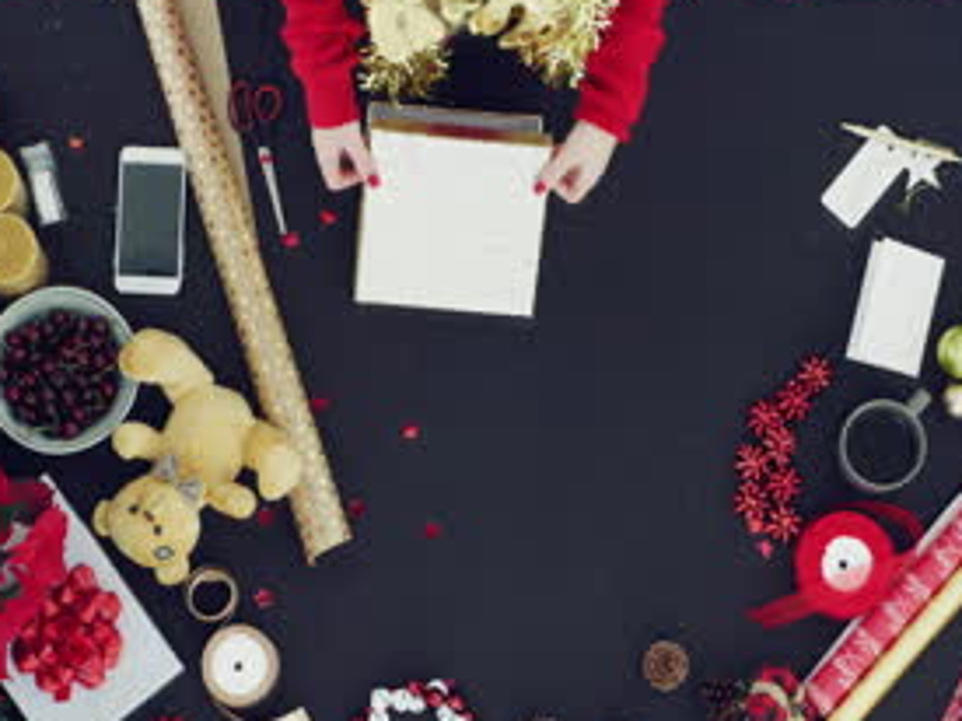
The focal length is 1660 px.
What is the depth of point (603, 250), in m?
1.733
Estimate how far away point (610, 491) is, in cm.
171.9
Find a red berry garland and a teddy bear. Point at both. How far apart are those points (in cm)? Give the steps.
Red berry garland: pixel (774, 456), depth ≈ 170.0 cm
Teddy bear: pixel (187, 460), depth ≈ 160.4 cm
Offset across the image ≈ 58.5 cm
Depth offset = 170.0 - 160.4 = 9.6 cm
Total distance = √(offset across the image² + depth offset²) = √(58.5² + 9.6²) = 59.3 cm
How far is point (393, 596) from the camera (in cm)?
170.0
